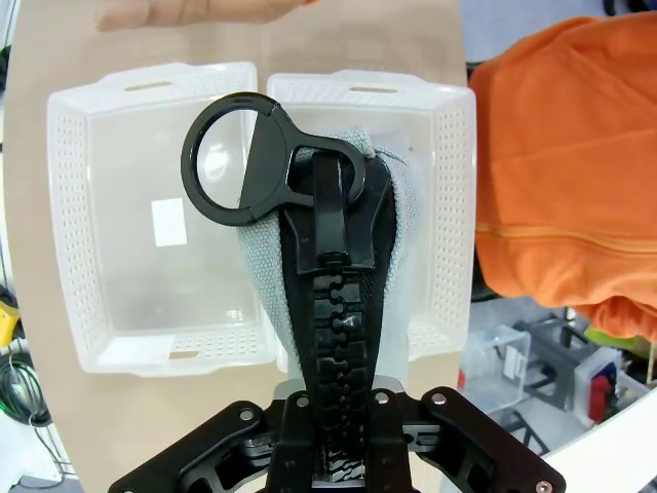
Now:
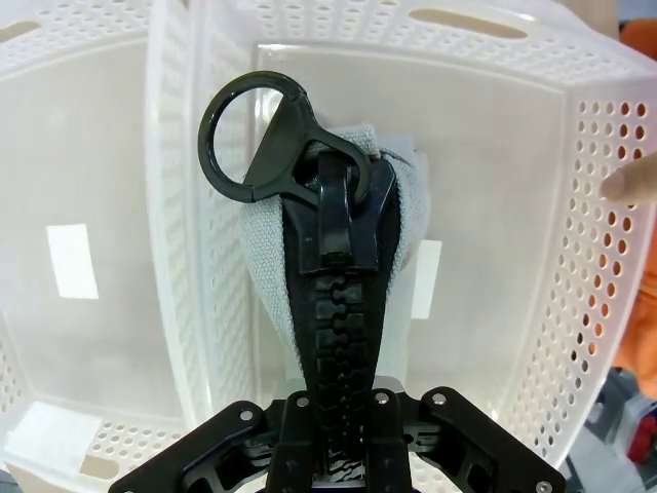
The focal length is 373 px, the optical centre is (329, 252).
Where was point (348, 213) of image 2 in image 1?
moved
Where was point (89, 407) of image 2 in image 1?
[164, 329]
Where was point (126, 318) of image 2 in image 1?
[204, 253]
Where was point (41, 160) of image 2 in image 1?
[150, 162]
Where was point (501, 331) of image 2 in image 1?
[415, 243]
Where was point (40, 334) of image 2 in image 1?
[133, 277]
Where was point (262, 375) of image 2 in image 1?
hidden
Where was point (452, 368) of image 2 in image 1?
hidden
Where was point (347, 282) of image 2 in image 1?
moved
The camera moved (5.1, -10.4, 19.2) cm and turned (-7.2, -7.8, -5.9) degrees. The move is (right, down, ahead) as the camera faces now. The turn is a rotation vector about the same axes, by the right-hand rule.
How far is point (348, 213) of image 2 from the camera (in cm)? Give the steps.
Same point in image 1: it moved, so can't triangulate
Depth by eye: about 9.6 cm
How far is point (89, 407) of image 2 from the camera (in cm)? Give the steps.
Same point in image 1: (164, 329)
Lens distortion: too large to triangulate
Depth by eye: about 23.7 cm
